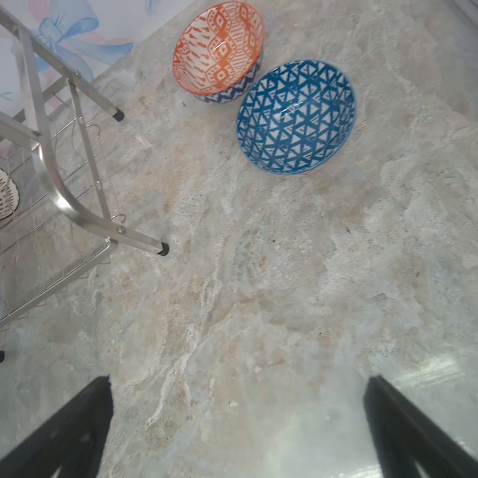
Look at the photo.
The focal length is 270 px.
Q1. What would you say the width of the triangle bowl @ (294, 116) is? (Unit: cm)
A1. 11.8 centimeters

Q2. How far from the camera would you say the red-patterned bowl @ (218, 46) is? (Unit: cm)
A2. 35.9 centimeters

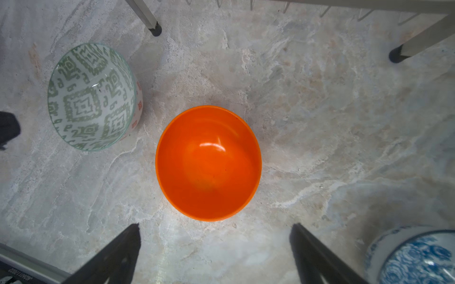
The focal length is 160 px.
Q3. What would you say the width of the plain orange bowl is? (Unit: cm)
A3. 11.4 centimeters

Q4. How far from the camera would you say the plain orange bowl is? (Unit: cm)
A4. 21.5 centimeters

